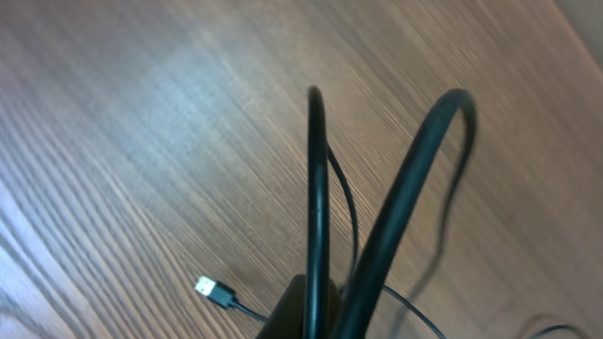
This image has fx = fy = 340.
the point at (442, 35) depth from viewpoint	0.363 meters
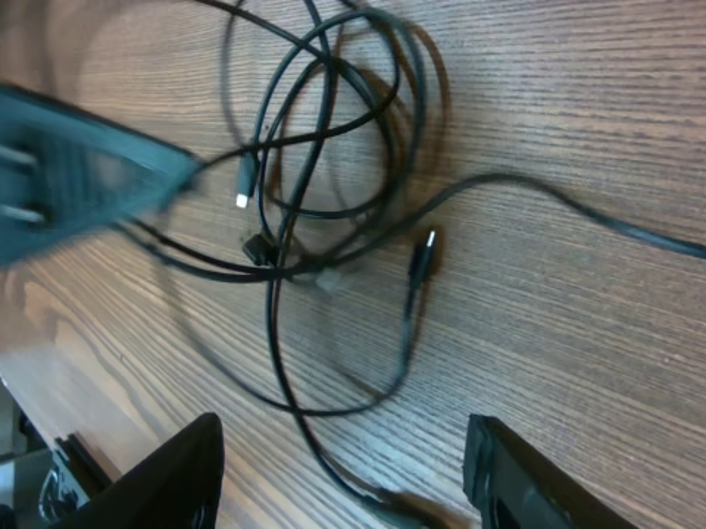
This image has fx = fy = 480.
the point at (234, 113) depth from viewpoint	0.311 meters
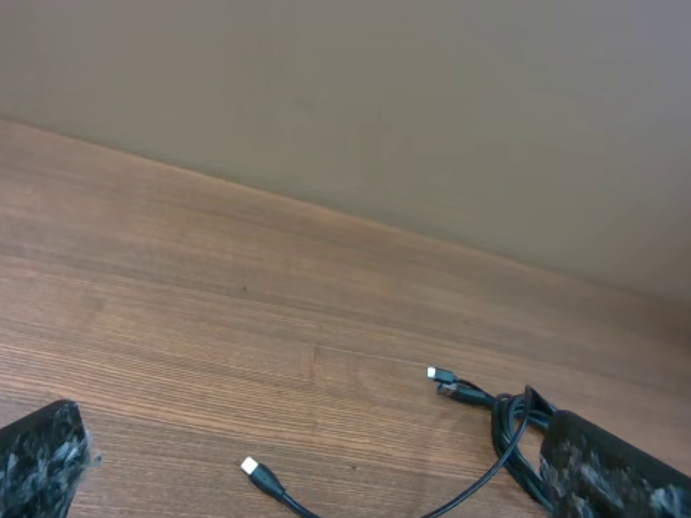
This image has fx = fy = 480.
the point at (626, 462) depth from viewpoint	0.074 meters
